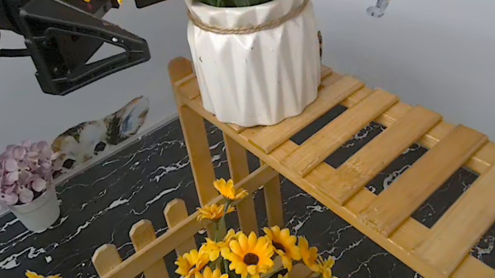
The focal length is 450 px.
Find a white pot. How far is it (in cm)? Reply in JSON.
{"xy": [255, 68], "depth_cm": 28.9}
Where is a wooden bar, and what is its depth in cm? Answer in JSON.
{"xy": [450, 154], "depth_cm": 26.1}
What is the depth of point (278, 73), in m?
0.29
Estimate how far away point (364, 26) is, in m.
0.72
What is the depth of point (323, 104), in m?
0.32
